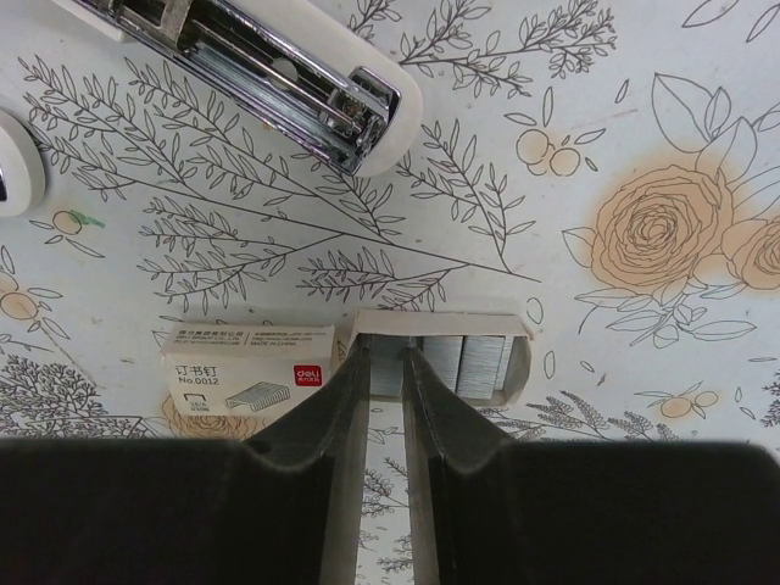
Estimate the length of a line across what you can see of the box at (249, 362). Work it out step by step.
Real size ~ 3.2 cm
Edges: (248, 415), (250, 325)
Size in pixels = sqrt((250 - 248)**2 + (415 - 325)**2) = 90 px
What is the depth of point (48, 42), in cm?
11.9
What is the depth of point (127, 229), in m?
0.146
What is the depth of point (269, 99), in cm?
11.1
